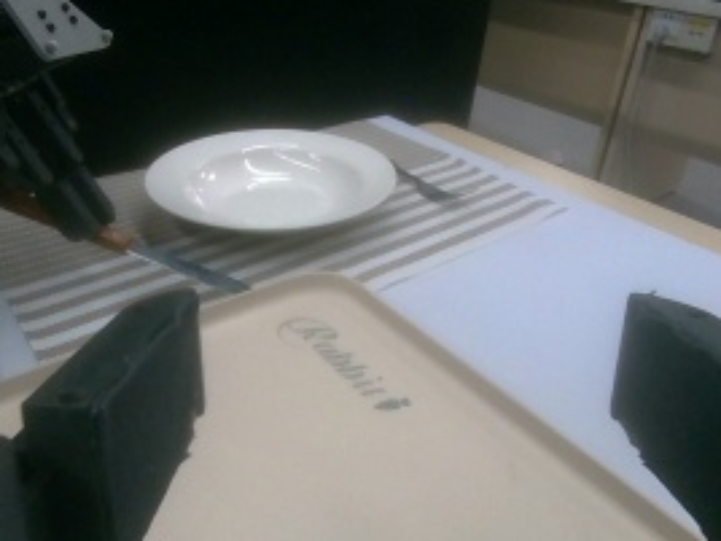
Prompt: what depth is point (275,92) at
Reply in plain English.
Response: Relative to the camera, point (275,92) sits at a depth of 32.9in.

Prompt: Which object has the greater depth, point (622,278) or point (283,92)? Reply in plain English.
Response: Checking point (622,278) against point (283,92), the farther from the camera turns out to be point (283,92).

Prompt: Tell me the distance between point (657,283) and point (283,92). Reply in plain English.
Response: Taking depth into account, point (657,283) and point (283,92) are 22.9in apart.

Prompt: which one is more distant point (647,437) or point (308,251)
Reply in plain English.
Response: Of point (647,437) and point (308,251), the one sitting further away is point (308,251).

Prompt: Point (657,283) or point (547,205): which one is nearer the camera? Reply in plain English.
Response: Between point (657,283) and point (547,205), the lens is nearest to point (657,283).

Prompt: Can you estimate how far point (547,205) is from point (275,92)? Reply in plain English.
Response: As the crow flies, point (275,92) to point (547,205) is 17.8in.

